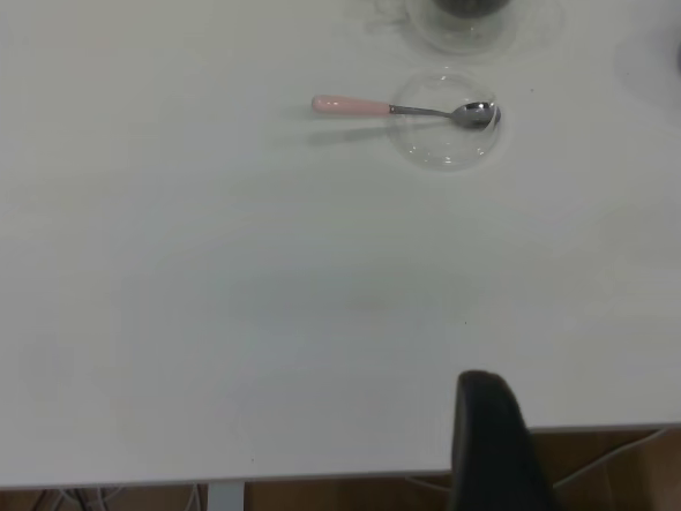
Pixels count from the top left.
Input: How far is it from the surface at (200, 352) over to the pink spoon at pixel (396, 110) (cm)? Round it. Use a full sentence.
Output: Measured in 3D, the distance from the surface at (200, 352) to the pink spoon at pixel (396, 110) is 24 cm.
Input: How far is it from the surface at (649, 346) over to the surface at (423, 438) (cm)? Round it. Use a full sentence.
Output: Measured in 3D, the distance from the surface at (649, 346) to the surface at (423, 438) is 17 cm.
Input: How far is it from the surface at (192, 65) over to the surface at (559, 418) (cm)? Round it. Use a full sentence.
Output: Measured in 3D, the distance from the surface at (192, 65) to the surface at (559, 418) is 39 cm.
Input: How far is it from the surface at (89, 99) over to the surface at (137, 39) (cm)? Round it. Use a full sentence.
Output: Measured in 3D, the distance from the surface at (89, 99) to the surface at (137, 39) is 7 cm.
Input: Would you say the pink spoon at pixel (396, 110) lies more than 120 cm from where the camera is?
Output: No
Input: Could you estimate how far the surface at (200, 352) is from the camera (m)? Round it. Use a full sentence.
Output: The z-distance from the camera to the surface at (200, 352) is 0.48 m.
